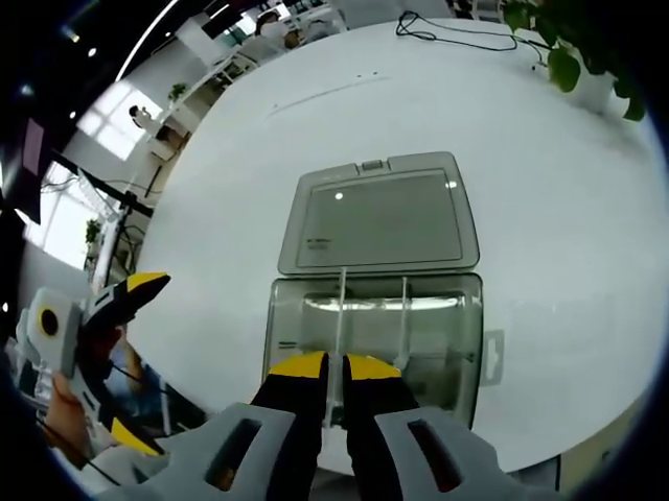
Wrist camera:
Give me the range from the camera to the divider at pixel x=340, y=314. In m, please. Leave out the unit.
0.190

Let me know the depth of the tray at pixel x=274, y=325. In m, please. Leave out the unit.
0.172

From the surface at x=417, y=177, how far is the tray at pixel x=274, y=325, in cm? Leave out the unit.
18.1

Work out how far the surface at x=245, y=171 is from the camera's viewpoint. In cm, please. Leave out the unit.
34.4

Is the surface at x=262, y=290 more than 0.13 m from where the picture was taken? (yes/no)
yes

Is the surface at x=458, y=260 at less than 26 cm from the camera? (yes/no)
yes

